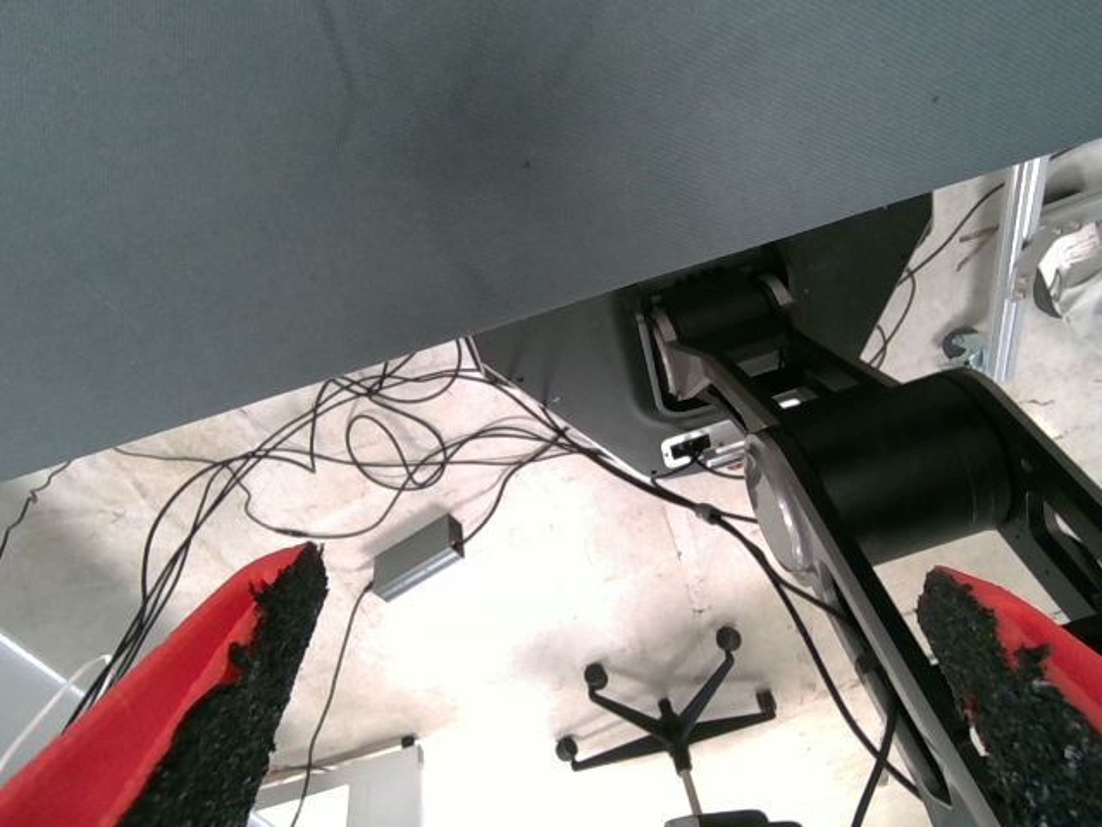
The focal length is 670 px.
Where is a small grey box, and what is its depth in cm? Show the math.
Position in the image: (431, 550)
Edge pixels: (374, 582), (462, 530)
Size in the image = √((462 − 374)² + (582 − 530)²) = 102 px
Actual size ≈ 23.0 cm
Depth = focal length × actual size ÷ size in the image = 670 × 23.0 ÷ 102 = 151.1 cm
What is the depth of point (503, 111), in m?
0.157
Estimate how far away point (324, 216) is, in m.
0.164
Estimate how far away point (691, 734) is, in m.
2.067
